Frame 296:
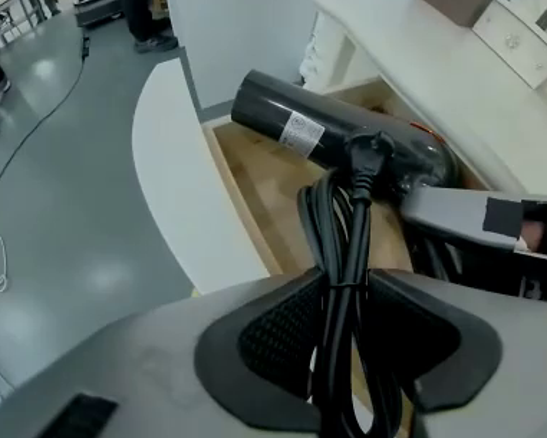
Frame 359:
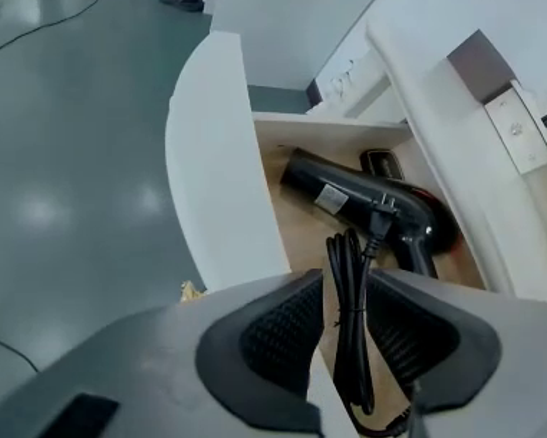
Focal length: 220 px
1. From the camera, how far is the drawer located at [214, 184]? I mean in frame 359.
12.1 centimetres
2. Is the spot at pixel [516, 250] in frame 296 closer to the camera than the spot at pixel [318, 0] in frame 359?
yes
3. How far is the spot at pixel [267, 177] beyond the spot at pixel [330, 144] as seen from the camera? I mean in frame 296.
10.7 centimetres
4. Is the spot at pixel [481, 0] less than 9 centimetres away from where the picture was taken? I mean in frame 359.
no
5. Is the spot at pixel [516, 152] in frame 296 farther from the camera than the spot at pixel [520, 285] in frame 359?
no
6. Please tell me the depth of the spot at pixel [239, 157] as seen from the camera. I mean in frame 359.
12.9 centimetres
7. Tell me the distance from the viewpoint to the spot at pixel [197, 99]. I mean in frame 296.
99.5 centimetres
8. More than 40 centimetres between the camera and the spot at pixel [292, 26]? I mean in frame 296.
yes
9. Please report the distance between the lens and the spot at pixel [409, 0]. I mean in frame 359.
40.2 centimetres
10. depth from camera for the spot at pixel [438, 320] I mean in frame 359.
5.8 centimetres
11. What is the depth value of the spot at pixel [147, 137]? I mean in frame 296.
14.8 centimetres
